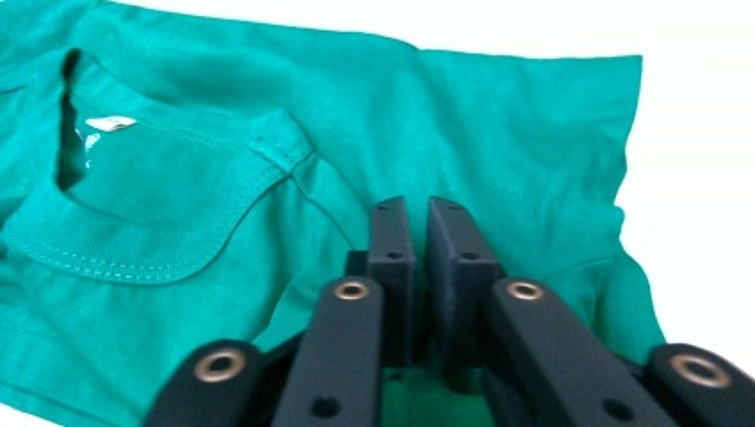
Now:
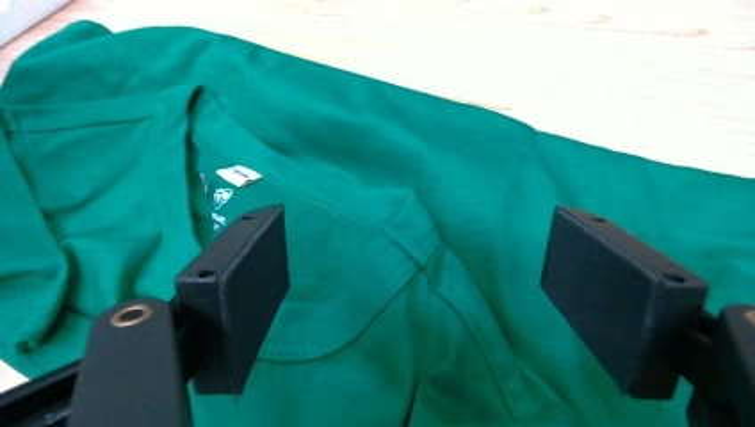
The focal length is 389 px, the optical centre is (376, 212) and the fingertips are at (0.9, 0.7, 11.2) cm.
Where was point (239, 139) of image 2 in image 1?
[119, 95]
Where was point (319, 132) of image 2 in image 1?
[195, 73]
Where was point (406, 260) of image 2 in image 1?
[271, 168]
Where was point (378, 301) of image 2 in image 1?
[241, 210]
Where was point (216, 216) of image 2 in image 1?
[87, 163]
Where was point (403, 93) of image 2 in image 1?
[282, 30]
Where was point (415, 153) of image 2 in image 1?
[283, 72]
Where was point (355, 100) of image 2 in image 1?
[230, 38]
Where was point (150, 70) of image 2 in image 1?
[23, 41]
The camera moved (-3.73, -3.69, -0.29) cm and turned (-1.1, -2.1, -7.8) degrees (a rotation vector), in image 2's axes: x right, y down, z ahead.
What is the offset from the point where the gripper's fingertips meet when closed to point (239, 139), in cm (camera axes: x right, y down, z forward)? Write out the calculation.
In image 1: (119, 95)
Lens distortion: small
With the camera's turn undone = (119, 95) rotated by (1.1, 2.1, 7.8) degrees = (156, 57)
Disparity in x = 156 - 239 = -83 px
Pixels from centre = 156 - 376 = -220 px
Depth = (focal length * move right - pixels from centre * move ahead) / disparity = (389 * (-3.73) - (-220) * (-0.29)) / (-83) = (-1450.97 - 63.8) / (-83) = -1514.77 / (-83) = 18.3 cm
Right of the camera = (x - centre x) * depth / focal length = (239 - 376) * 18.3 / 389 = -6.4 cm
Down from the camera = (y - centre y) * depth / focal length = (139 - 212) * 18.3 / 389 = -3.4 cm
From the fingertips = (right, down, depth) - fingertips = (-6.4, -3.4, 18.3) - (0.9, 0.7, 11.2) = (-7.3, -4.1, 7.1) cm
If I closed now, would that point be between the fingertips? no
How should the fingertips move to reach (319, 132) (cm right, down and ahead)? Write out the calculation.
In image 1: (195, 73)
Lens distortion: small
With the camera's turn undone = (195, 73) rotated by (1.1, 2.1, 7.8) degrees = (231, 45)
Disparity in x = 231 - 319 = -88 px
Pixels from centre = 231 - 376 = -145 px
Depth = (focal length * move right - pixels from centre * move ahead) / disparity = (389 * (-3.73) - (-145) * (-0.29)) / (-88) = (-1450.97 - 42.05) / (-88) = -1493.02 / (-88) = 17.0 cm
Right of the camera = (x - centre x) * depth / focal length = (319 - 376) * 17.0 / 389 = -2.5 cm
Down from the camera = (y - centre y) * depth / focal length = (132 - 212) * 17.0 / 389 = -3.5 cm
From the fingertips = (right, down, depth) - fingertips = (-2.5, -3.5, 17.0) - (0.9, 0.7, 11.2) = (-3.4, -4.2, 5.8) cm
If I closed now, would that point be between the fingertips? no
